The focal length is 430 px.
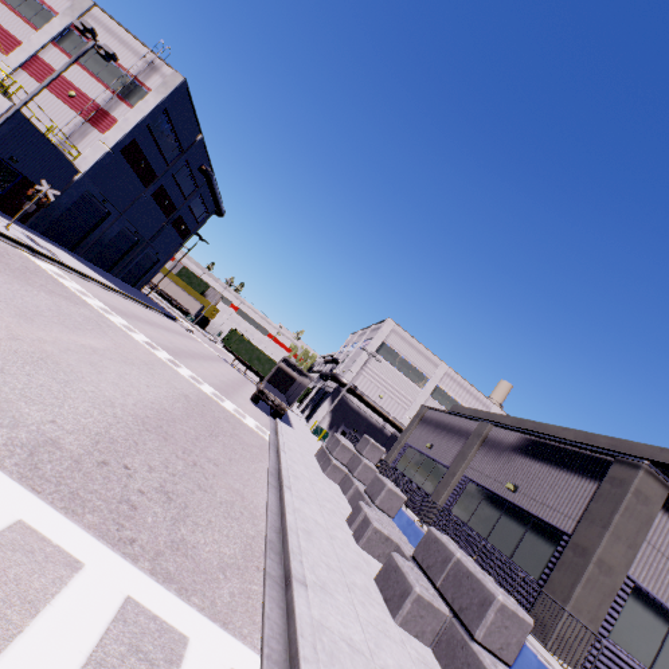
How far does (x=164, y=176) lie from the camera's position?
127 feet

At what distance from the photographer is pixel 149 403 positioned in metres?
12.5

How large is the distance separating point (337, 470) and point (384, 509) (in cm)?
558

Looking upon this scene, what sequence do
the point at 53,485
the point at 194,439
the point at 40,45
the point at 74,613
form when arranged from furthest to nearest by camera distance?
1. the point at 40,45
2. the point at 194,439
3. the point at 53,485
4. the point at 74,613

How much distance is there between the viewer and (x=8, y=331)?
9.87 m

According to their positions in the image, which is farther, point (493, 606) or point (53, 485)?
point (493, 606)

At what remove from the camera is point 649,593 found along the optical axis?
10.6 metres

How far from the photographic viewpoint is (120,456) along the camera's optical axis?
318 inches

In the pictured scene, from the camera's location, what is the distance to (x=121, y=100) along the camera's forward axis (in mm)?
30611

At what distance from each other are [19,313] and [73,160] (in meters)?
23.0

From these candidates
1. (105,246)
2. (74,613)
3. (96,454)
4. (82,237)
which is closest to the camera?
(74,613)

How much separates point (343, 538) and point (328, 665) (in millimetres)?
7137

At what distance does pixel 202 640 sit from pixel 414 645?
5.63m

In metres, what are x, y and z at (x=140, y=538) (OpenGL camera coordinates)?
(-2.60, -2.74, -6.17)

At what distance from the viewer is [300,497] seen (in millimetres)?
13722

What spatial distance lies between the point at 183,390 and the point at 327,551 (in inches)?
384

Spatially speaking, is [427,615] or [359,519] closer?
[427,615]

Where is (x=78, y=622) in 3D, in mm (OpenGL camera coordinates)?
(-2313, -2613, -4235)

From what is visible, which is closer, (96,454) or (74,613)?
(74,613)

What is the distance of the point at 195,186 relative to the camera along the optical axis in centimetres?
4575

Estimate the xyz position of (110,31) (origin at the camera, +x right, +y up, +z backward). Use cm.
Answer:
(-1598, 2183, -3085)

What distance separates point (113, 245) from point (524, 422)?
1528 inches

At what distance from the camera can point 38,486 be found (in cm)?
563
